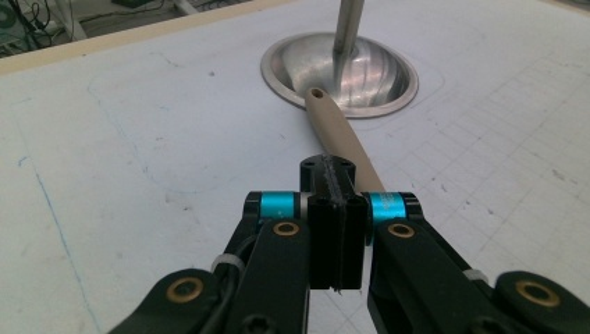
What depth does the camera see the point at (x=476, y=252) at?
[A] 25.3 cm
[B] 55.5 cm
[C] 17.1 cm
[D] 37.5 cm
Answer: C
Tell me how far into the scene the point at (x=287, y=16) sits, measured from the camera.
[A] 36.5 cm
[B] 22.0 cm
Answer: A
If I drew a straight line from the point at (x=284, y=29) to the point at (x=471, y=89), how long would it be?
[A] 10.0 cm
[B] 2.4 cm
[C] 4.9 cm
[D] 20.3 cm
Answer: D
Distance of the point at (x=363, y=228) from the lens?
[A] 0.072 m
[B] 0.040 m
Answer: A
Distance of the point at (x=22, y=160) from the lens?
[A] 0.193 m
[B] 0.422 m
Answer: A
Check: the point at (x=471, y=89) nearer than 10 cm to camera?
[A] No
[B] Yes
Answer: A
